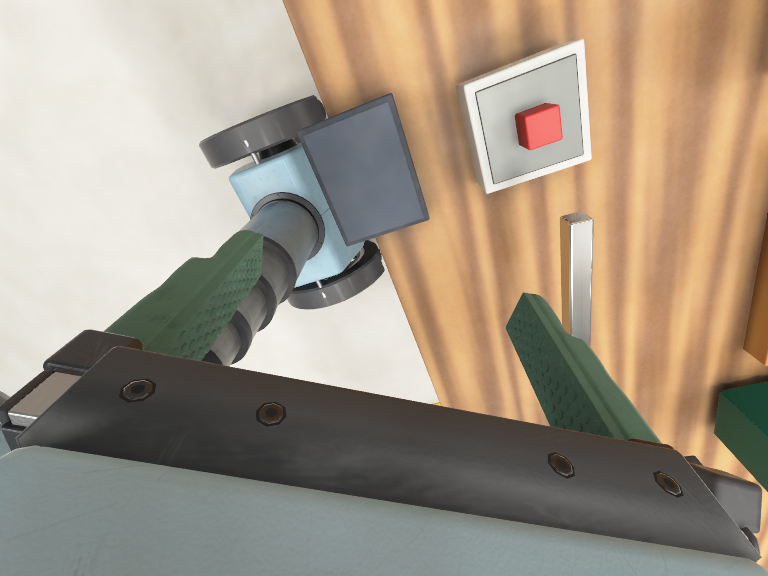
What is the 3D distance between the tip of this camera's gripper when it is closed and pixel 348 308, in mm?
1361

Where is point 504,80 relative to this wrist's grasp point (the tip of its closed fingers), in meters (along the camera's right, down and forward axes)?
(0.099, -0.174, 0.148)

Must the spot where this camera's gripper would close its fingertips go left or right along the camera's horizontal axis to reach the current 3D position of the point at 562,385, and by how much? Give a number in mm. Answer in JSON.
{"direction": "right", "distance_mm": 54}

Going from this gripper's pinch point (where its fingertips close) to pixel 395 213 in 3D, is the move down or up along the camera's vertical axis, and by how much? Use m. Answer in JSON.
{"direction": "up", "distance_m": 0.079}

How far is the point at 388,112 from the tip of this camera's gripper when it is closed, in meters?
0.24

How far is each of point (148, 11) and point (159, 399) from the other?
1.41m

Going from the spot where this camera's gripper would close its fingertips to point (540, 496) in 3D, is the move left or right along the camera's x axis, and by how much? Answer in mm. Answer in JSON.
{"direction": "right", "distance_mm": 21}

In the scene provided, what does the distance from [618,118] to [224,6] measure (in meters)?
1.13

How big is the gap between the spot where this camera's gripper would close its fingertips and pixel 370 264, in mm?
932

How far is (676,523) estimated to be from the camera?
57mm

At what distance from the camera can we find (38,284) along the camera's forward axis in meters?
1.49

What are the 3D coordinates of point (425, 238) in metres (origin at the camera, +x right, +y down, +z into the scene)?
(0.050, -0.060, 0.429)

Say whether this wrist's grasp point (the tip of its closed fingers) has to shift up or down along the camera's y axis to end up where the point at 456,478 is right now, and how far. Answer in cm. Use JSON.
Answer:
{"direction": "down", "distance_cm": 3.2}

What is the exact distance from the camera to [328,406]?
6.1 centimetres

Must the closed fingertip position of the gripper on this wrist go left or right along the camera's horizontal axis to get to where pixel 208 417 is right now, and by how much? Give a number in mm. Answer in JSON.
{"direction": "left", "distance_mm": 30}

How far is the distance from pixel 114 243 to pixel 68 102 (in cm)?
49.0

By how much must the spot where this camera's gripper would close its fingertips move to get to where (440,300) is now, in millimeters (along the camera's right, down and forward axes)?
(72, 19, 320)

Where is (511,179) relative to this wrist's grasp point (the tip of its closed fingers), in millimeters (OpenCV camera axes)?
(120, -103, 190)

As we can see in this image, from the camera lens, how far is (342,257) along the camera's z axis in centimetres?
101.0

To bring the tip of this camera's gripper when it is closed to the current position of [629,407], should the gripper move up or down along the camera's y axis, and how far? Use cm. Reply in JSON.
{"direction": "down", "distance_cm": 3.6}
